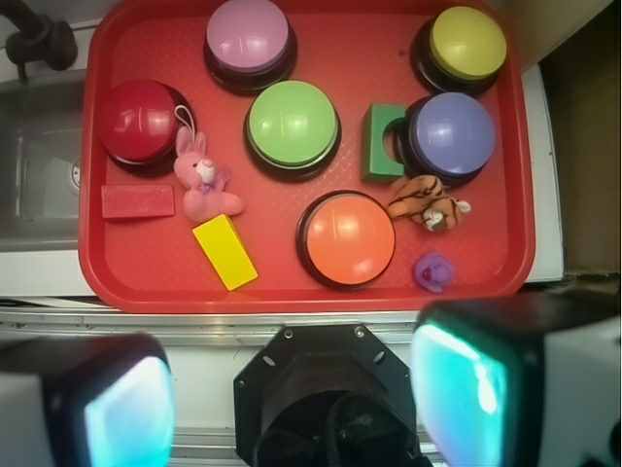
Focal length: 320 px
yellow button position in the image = 467,43
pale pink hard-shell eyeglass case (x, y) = no pale pink hard-shell eyeglass case in this image
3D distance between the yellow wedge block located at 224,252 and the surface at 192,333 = 78 mm
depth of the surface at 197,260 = 286 mm
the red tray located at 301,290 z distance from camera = 286 mm
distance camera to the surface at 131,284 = 284 mm
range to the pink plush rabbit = 252 mm
